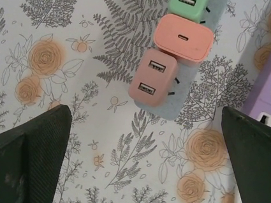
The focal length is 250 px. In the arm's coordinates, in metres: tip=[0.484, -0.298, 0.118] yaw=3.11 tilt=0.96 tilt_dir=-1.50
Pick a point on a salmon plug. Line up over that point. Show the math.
Salmon plug: pixel (183, 37)
Spot straight below the gripper: (152, 108)
Error right in the picture ≈ 0.023 m
Error up in the picture ≈ 0.053 m
Picture right, in the arm's axes = (cos(yaw), sin(yaw)) = (cos(3.11), sin(3.11)) = (-1.000, 0.032)
Picture up, in the arm's axes = (-sin(yaw), cos(yaw)) = (-0.032, -1.000)
Move = error right * picture right + error up * picture up = 0.023 * (-1.000, 0.032) + 0.053 * (-0.032, -1.000) = (-0.025, -0.052) m
Target = tip + move = (0.484, -0.298) + (-0.025, -0.052) = (0.459, -0.350) m
Length of the move = sqrt((-0.025)^2 + (-0.052)^2) = 0.058 m
Already lined up (within 0.02 m)? 0.058 >= 0.02, so no
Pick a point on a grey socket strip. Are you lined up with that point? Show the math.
Grey socket strip: pixel (163, 111)
Spot straight below the gripper: (152, 108)
Error right in the picture ≈ 0.004 m
Error up in the picture ≈ -0.004 m
Picture right, in the arm's axes = (cos(yaw), sin(yaw)) = (cos(3.11), sin(3.11)) = (-1.000, 0.032)
Picture up, in the arm's axes = (-sin(yaw), cos(yaw)) = (-0.032, -1.000)
Move = error right * picture right + error up * picture up = 0.004 * (-1.000, 0.032) + (-0.004) * (-0.032, -1.000) = (-0.004, 0.004) m
Target = tip + move = (0.484, -0.298) + (-0.004, 0.004) = (0.480, -0.294) m
Length of the move = sqrt((-0.004)^2 + 0.004^2) = 0.006 m
Lined up (within 0.02 m)? 0.006 < 0.02, so yes
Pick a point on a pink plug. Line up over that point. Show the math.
Pink plug: pixel (154, 76)
Spot straight below the gripper: (152, 108)
Error right in the picture ≈ 0.001 m
Error up in the picture ≈ 0.024 m
Picture right, in the arm's axes = (cos(yaw), sin(yaw)) = (cos(3.11), sin(3.11)) = (-1.000, 0.032)
Picture up, in the arm's axes = (-sin(yaw), cos(yaw)) = (-0.032, -1.000)
Move = error right * picture right + error up * picture up = 0.001 * (-1.000, 0.032) + 0.024 * (-0.032, -1.000) = (-0.002, -0.024) m
Target = tip + move = (0.484, -0.298) + (-0.002, -0.024) = (0.482, -0.322) m
Length of the move = sqrt((-0.002)^2 + (-0.024)^2) = 0.024 m
Already lined up (within 0.02 m)? 0.024 >= 0.02, so no
